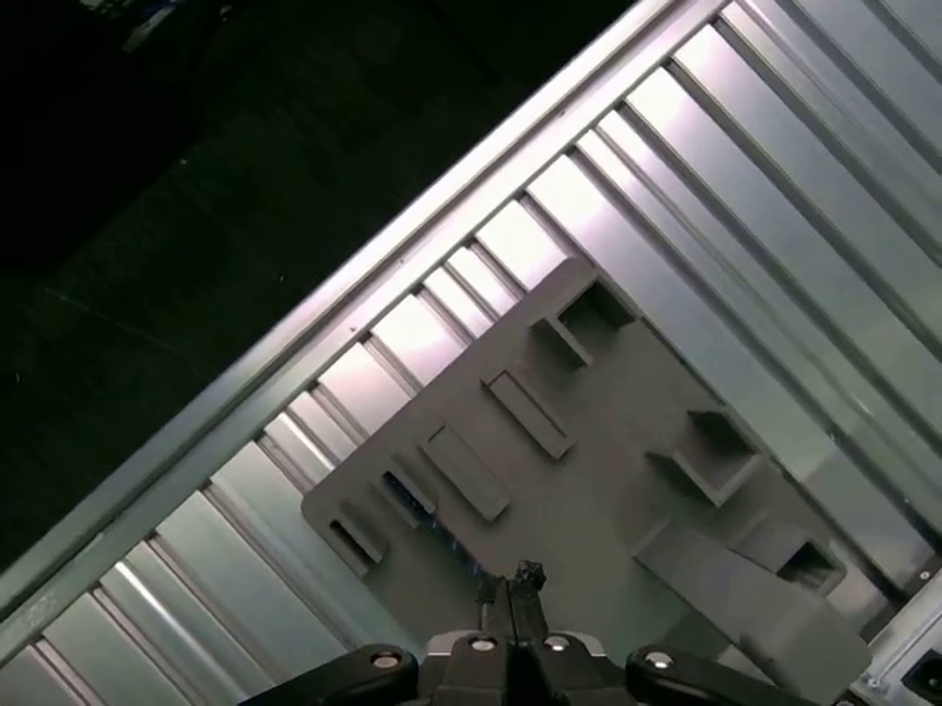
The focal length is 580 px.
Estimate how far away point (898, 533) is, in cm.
32.9
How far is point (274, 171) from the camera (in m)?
1.13
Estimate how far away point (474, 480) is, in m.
0.31
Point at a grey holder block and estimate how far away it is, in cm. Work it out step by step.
Pixel: (776, 621)
Edge pixels: (727, 636), (779, 578)
Size in pixels = sqrt((779 - 727)^2 + (636 - 578)^2) = 78 px
True size: about 2.7 cm
Distance = focal length * true size / size in pixels = 580 * 2.7 / 78 = 20.1 cm
